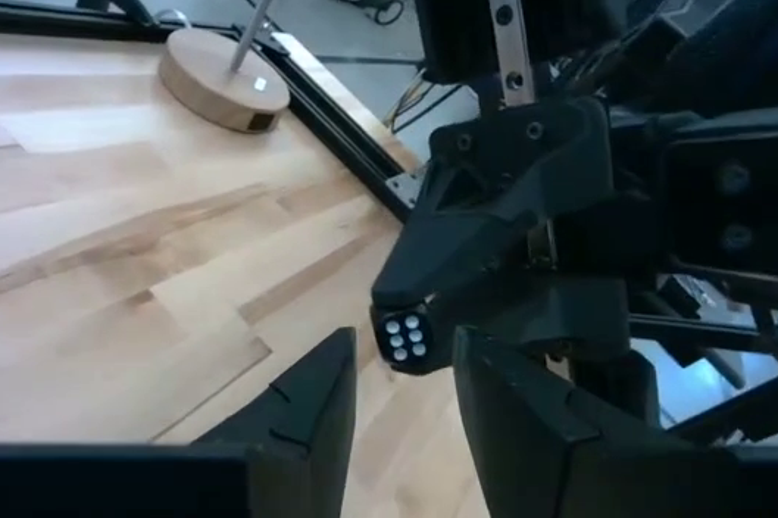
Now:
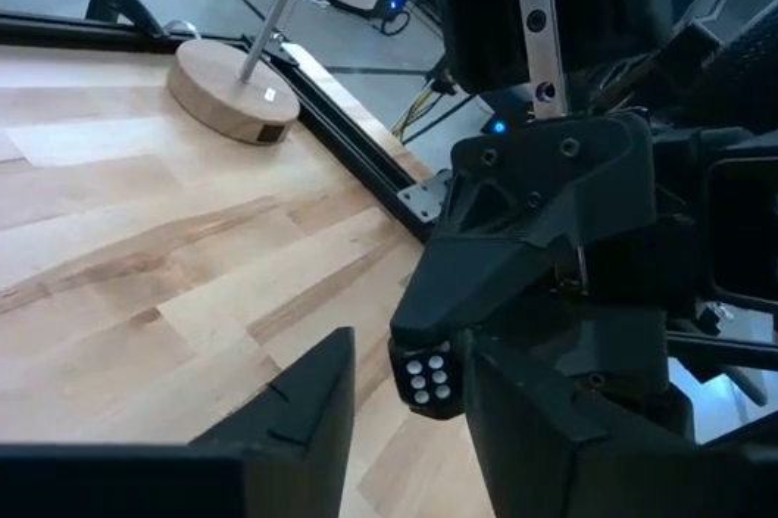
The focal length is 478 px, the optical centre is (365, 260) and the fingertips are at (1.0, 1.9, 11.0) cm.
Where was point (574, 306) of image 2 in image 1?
[541, 276]
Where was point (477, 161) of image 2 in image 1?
[453, 146]
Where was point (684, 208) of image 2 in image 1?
[641, 185]
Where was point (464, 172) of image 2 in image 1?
[441, 157]
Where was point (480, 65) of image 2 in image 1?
[451, 56]
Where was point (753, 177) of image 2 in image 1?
[705, 157]
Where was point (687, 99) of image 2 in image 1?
[656, 88]
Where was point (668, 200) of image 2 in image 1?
[625, 178]
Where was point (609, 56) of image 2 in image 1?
[571, 48]
